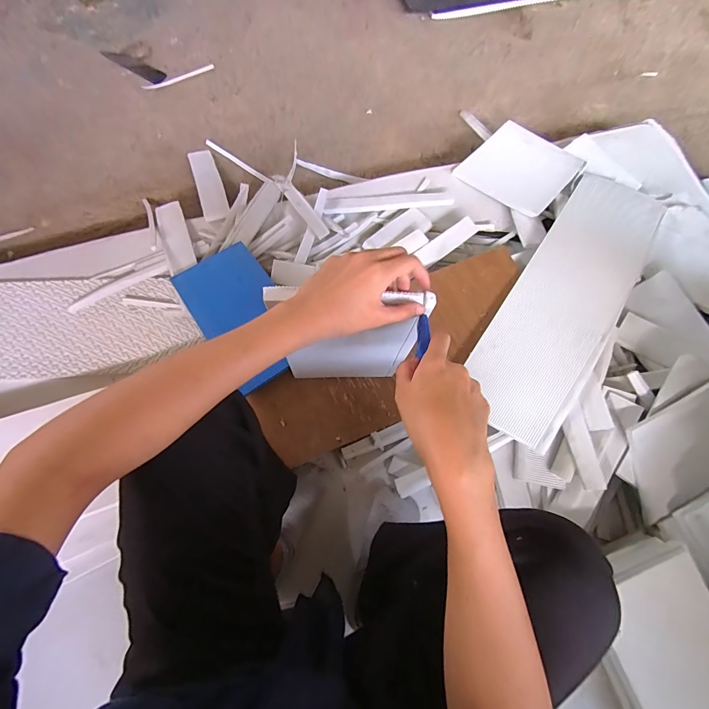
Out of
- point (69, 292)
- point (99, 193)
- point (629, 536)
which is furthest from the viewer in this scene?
point (99, 193)

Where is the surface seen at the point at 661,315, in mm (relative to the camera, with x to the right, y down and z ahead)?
(543, -70, 646)

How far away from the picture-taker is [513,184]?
77.6cm

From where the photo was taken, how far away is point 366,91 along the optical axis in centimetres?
98.5

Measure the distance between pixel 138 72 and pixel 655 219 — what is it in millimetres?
1303

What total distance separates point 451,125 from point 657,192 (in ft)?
1.644

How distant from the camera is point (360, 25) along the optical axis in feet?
3.475

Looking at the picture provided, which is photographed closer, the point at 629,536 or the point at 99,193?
the point at 629,536

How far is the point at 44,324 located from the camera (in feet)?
2.255

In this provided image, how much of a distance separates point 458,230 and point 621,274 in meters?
0.302

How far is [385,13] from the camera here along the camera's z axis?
1074 mm

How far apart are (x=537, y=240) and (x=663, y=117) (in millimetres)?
682

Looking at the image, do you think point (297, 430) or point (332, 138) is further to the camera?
point (332, 138)

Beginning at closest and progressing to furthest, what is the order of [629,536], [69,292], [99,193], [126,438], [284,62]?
[126,438] → [629,536] → [69,292] → [99,193] → [284,62]

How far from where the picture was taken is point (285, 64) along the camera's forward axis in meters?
1.015

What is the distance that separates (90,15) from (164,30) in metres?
0.227

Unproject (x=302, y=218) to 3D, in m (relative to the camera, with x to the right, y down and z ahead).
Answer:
(-0.109, -0.284, 0.759)

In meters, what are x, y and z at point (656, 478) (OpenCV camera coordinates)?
(0.472, 0.194, 0.570)

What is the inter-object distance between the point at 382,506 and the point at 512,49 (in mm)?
1308

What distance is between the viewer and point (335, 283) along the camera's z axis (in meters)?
0.319

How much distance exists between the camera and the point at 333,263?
33.8 cm

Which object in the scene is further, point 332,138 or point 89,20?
point 89,20

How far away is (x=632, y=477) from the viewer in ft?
1.866
